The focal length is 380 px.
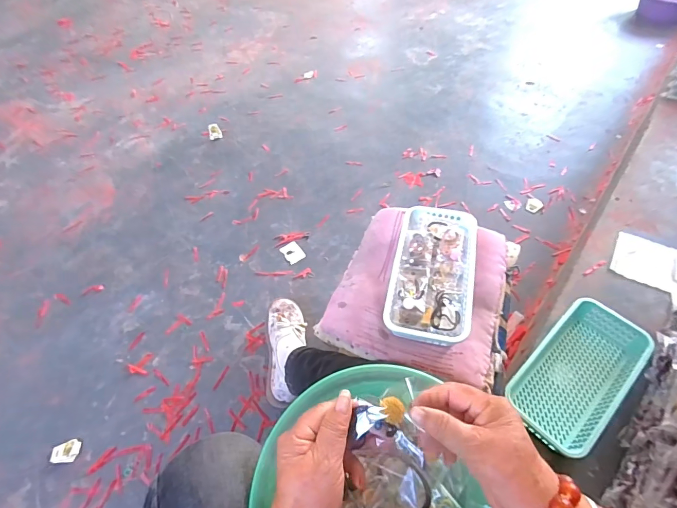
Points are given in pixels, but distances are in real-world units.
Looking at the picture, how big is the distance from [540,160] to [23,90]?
2.118 meters

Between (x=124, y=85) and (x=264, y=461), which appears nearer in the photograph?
(x=264, y=461)

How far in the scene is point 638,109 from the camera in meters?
1.503

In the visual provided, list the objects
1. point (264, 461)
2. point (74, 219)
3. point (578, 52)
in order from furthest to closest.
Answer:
1. point (578, 52)
2. point (74, 219)
3. point (264, 461)

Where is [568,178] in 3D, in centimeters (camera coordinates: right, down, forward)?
(74.4, -24.4, 122.8)

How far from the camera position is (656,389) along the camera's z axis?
596 mm

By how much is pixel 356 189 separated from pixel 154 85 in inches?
43.45

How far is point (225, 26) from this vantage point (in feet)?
6.860

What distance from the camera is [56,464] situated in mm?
773

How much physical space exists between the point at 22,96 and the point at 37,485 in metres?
1.597

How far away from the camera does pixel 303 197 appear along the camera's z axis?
1.209 metres

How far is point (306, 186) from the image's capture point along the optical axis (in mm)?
1233

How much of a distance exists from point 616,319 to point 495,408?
49.7 centimetres

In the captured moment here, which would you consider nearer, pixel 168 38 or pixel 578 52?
pixel 578 52

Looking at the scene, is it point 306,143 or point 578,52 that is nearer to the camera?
point 306,143

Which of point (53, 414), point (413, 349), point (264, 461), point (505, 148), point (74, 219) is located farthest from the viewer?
point (505, 148)

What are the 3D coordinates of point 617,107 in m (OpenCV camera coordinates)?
(1.100, -0.579, 1.495)

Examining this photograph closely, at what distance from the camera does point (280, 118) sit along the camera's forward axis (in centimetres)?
146.4

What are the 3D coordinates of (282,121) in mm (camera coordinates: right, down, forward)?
(-215, -505, 1448)

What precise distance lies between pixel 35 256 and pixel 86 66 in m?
1.178

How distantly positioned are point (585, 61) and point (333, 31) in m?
1.209

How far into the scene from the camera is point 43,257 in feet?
3.629

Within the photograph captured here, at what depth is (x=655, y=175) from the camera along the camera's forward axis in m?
0.942
